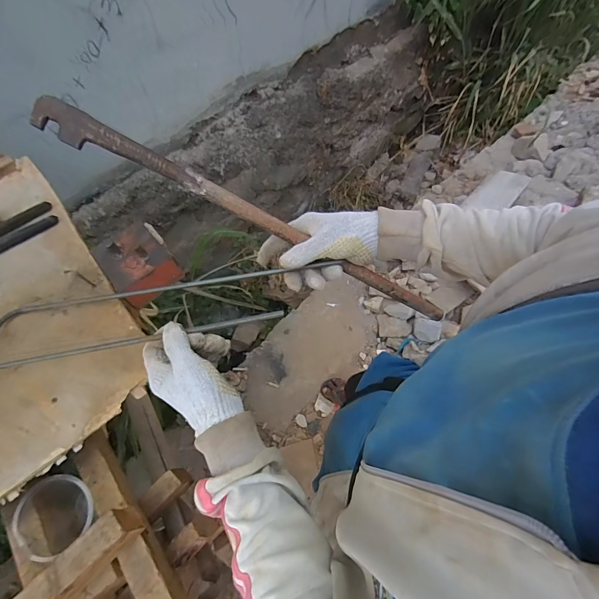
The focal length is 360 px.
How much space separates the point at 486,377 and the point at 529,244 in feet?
0.83

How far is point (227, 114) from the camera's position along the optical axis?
154.7cm

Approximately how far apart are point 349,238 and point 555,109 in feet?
7.67

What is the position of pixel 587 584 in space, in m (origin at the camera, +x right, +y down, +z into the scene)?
(0.092, 0.090, 0.113)

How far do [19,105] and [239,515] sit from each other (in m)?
1.33

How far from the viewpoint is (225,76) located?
143.7 cm

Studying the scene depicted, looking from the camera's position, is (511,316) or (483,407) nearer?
(483,407)

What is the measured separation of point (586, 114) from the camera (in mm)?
1950

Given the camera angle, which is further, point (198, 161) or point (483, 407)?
point (198, 161)

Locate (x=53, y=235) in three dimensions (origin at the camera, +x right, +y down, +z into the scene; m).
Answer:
(-0.390, -0.102, 0.568)

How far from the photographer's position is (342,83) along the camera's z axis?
1816 mm

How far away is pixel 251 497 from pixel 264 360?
44.15 inches

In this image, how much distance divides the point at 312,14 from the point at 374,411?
1727mm

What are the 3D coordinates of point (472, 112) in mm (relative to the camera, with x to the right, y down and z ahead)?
(1143, -1239, 2365)

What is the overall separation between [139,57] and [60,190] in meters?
0.54

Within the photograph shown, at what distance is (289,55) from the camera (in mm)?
1565

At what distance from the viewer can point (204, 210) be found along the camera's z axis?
170.1cm

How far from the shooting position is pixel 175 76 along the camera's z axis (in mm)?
1308

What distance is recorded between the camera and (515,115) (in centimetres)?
214.2

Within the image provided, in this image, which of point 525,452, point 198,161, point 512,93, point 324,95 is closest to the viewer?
point 525,452

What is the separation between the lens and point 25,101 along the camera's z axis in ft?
3.53

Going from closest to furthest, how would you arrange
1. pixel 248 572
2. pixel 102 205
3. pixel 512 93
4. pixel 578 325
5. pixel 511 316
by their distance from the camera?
pixel 578 325 < pixel 511 316 < pixel 248 572 < pixel 102 205 < pixel 512 93
